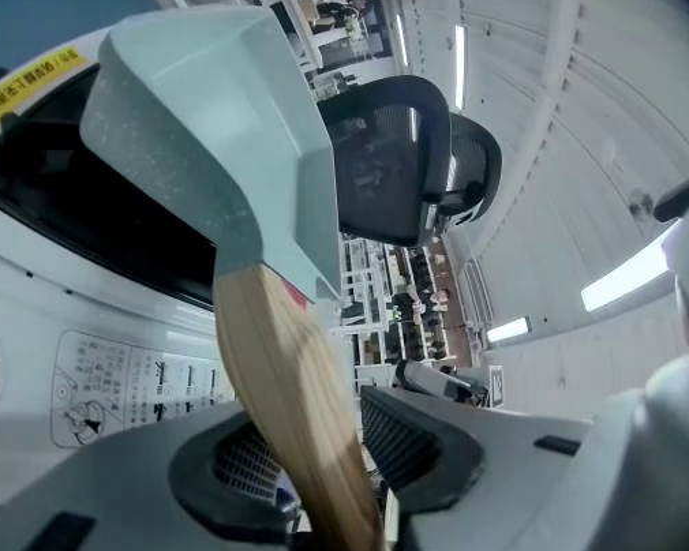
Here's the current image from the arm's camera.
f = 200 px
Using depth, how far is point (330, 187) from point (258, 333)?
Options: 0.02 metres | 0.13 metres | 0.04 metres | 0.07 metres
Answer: 0.13 metres
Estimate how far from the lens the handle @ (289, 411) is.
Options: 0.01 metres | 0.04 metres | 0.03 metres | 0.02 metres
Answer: 0.04 metres
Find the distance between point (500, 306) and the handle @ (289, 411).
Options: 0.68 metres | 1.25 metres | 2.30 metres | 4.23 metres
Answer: 4.23 metres
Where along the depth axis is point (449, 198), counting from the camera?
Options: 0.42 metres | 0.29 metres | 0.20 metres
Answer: 0.42 metres
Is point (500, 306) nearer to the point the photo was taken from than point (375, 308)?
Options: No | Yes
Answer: No
